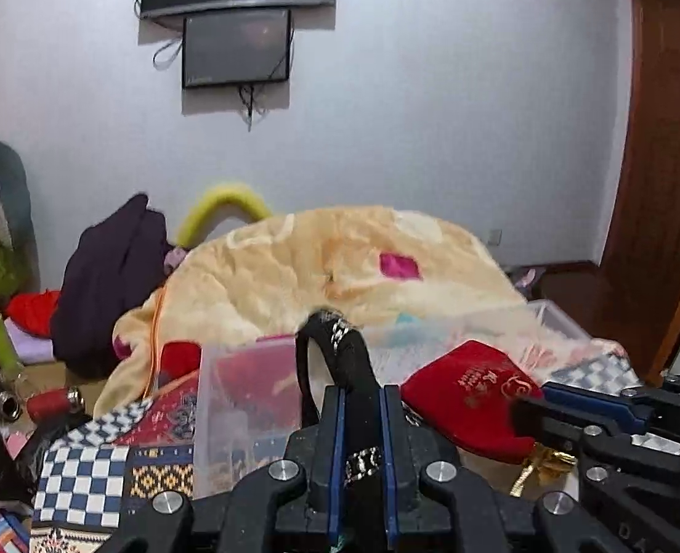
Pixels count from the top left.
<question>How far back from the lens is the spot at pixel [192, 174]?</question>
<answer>It's about 139cm away.</answer>
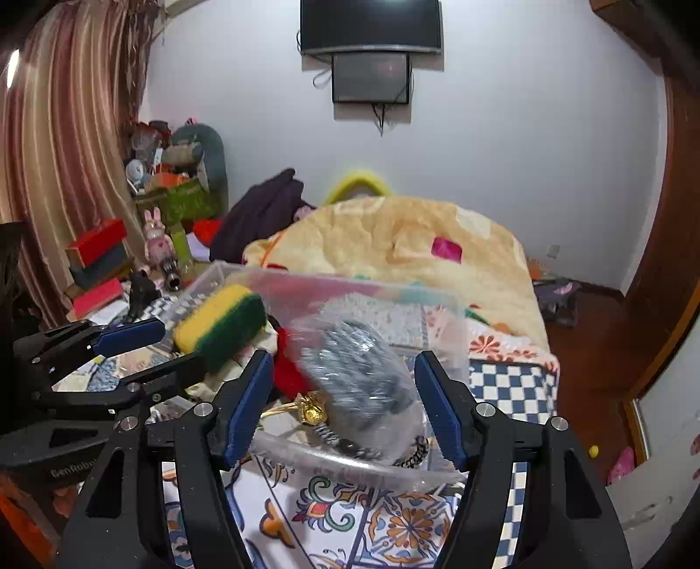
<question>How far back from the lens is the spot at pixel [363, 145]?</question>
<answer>It's about 134cm away.</answer>
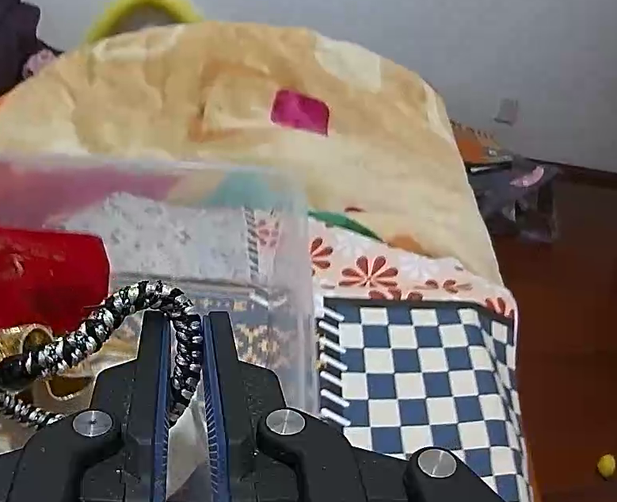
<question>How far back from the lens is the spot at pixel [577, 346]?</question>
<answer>It's about 121cm away.</answer>
